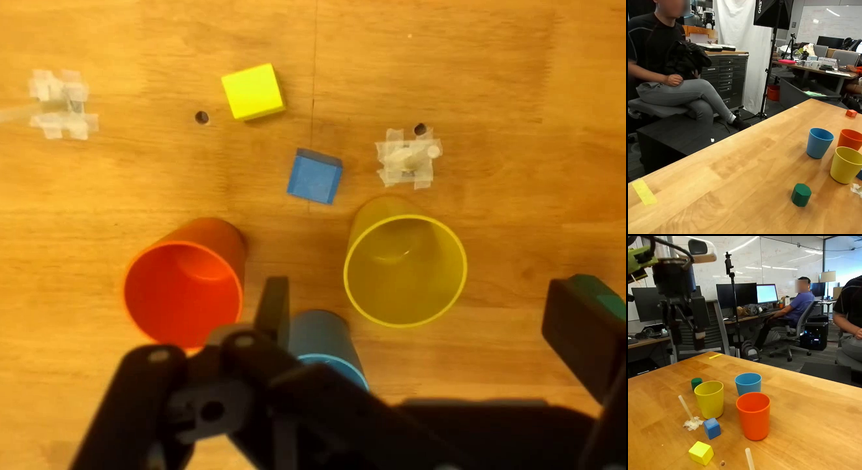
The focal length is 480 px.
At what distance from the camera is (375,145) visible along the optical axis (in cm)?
35.9

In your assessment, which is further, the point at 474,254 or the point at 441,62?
the point at 474,254

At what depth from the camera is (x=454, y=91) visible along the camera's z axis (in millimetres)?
344

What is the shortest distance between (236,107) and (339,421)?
0.27 meters

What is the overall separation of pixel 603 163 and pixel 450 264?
6.03 inches

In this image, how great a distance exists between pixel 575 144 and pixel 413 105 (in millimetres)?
127

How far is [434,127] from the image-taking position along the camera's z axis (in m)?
0.35

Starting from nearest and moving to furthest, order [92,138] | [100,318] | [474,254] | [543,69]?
[543,69], [92,138], [474,254], [100,318]

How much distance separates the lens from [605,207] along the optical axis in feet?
1.22

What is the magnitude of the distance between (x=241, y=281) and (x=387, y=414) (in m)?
0.24

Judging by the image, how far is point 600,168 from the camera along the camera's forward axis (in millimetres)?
361

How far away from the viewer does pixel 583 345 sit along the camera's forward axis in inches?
5.31

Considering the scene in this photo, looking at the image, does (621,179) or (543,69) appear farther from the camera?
(621,179)

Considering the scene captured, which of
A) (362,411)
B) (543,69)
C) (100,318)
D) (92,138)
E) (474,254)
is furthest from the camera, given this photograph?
(100,318)

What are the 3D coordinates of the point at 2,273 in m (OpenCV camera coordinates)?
(-0.255, 0.032, 0.400)

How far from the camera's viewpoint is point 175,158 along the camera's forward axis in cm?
36.5

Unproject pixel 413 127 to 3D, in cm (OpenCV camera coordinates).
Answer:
(7.4, -7.9, 35.4)

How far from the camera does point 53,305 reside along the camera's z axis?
410 millimetres

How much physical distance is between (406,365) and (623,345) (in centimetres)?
31.8

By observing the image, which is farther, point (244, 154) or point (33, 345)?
point (33, 345)

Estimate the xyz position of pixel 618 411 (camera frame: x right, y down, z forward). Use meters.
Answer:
(0.053, 0.031, 0.082)

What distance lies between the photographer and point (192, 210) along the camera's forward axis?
0.38 metres

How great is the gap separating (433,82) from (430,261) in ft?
0.42
